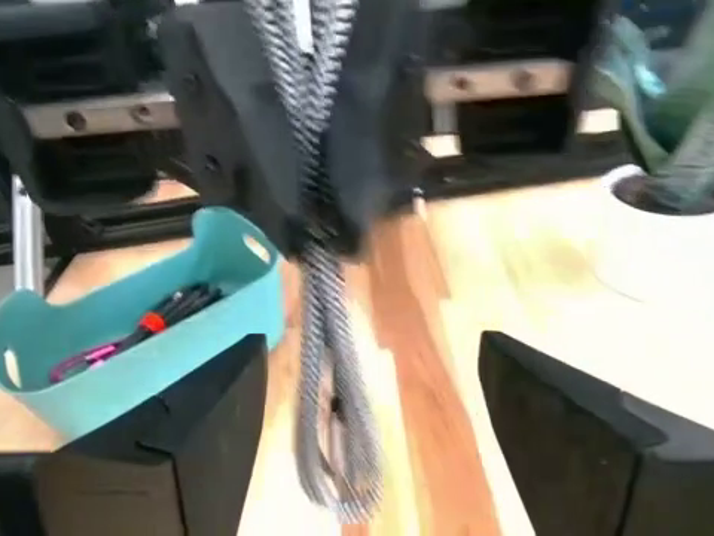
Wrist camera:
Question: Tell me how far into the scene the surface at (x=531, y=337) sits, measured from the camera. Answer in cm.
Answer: 36.4 cm

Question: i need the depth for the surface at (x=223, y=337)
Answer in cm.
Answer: 33.4 cm

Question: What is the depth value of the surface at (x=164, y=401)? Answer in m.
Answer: 0.070 m

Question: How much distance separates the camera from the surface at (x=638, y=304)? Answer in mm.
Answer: 377 mm

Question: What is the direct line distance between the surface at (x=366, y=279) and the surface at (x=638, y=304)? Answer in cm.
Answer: 21.9 cm

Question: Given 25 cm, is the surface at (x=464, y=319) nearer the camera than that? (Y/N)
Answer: N

